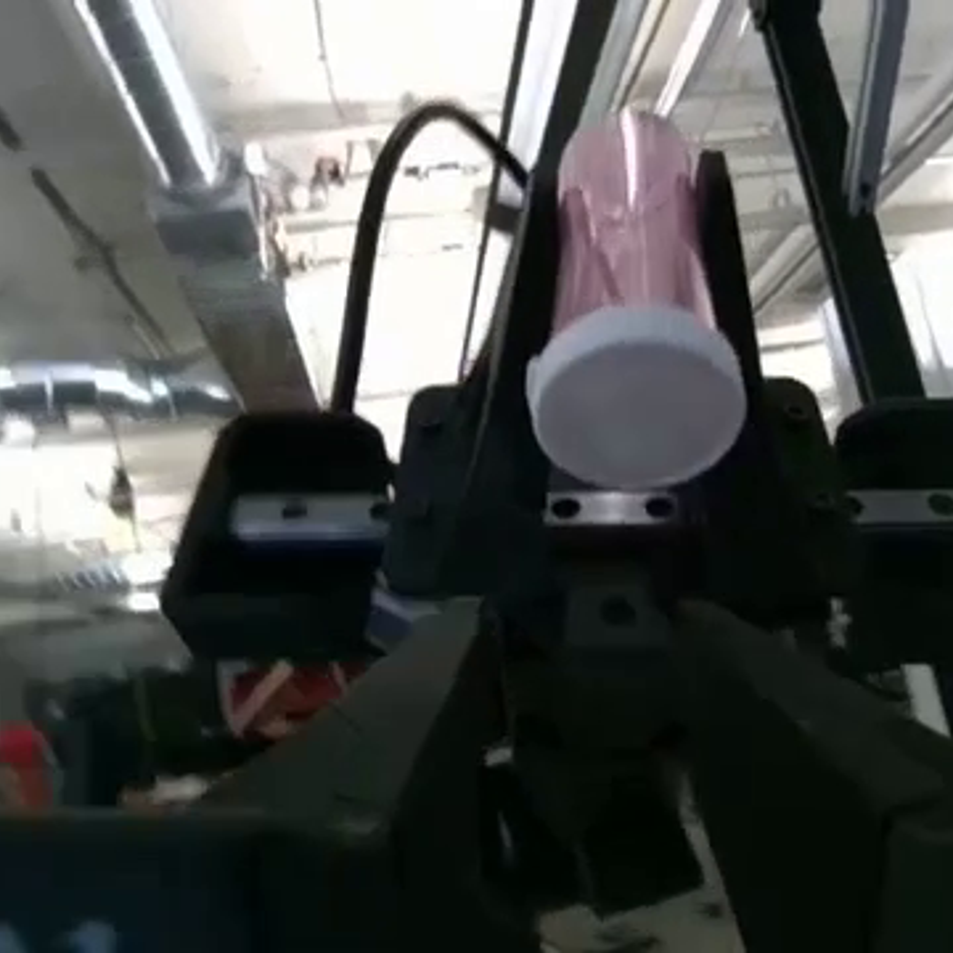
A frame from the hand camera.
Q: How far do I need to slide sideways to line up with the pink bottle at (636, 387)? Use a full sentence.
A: To line the gripper up with the pink bottle at (636, 387), it needs to move 0.005 m to the right.
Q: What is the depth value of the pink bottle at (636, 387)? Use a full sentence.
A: In camera coordinates, the pink bottle at (636, 387) has a depth of 0.100 m.
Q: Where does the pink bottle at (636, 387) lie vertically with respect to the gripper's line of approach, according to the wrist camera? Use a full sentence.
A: In tool coordinates, the vertical delta from the gripper's pointing axis to the pink bottle at (636, 387) is 0.032 m up.
